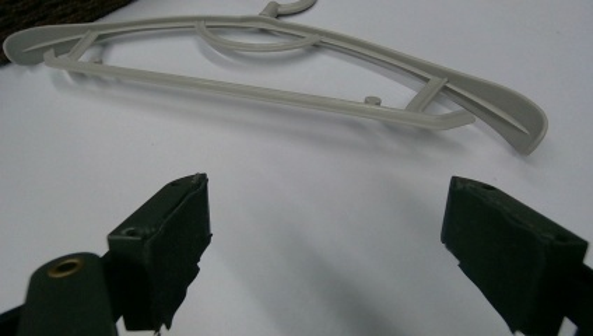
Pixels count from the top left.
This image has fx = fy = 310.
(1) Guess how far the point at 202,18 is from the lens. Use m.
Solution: 0.279
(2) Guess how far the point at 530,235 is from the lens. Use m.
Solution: 0.066
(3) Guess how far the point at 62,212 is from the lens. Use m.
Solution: 0.198
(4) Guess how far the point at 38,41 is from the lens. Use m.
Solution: 0.276
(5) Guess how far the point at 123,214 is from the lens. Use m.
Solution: 0.191
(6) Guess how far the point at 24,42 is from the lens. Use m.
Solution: 0.272
